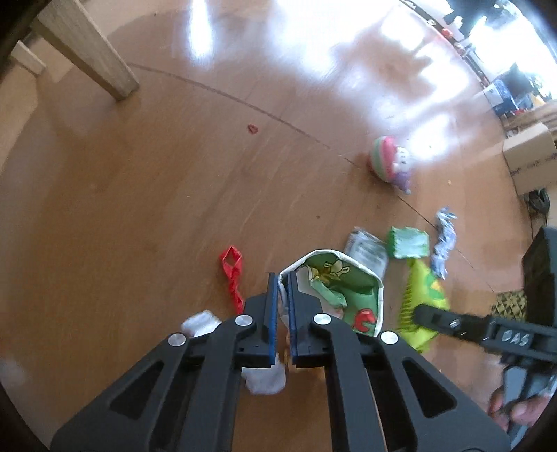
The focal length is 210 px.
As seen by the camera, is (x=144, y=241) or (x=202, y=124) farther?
(x=202, y=124)

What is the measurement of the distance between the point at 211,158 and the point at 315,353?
0.19 metres

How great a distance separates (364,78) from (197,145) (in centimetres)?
31.0

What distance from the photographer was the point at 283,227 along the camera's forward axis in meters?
0.20

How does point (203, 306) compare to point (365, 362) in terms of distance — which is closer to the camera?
point (365, 362)

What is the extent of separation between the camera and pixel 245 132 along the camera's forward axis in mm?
211

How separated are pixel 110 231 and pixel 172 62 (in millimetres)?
234

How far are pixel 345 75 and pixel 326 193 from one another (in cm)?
22.8

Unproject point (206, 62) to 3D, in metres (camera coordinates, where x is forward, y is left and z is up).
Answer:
(0.215, 0.098, 0.222)

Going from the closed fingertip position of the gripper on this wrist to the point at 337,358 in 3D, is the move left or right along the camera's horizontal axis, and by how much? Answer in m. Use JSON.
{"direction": "right", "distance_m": 0.019}

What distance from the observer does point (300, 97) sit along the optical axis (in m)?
0.24

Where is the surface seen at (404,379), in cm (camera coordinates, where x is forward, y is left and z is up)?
(4.5, -3.9, -4.8)

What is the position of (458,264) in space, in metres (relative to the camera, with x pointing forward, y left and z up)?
(0.283, -0.326, -0.070)

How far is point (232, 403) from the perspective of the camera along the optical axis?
1.83 inches

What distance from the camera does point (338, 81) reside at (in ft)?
0.88

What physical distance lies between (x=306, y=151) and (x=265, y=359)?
0.21 metres

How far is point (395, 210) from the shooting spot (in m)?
0.25

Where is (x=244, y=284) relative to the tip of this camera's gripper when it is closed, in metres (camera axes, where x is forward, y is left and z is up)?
(0.055, 0.032, -0.018)

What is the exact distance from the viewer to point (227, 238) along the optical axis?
0.19m

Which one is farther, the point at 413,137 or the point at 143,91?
the point at 413,137

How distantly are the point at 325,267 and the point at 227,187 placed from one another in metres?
0.12

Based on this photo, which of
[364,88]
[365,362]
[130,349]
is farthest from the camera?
[364,88]

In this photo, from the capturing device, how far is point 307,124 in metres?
0.23

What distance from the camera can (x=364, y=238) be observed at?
21.7cm

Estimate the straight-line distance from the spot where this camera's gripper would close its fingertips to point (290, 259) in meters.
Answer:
0.07

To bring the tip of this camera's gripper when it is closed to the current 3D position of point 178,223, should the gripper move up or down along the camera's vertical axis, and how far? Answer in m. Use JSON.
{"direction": "up", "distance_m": 0.037}

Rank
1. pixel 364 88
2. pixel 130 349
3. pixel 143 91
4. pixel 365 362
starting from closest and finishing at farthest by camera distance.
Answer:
pixel 365 362, pixel 130 349, pixel 143 91, pixel 364 88
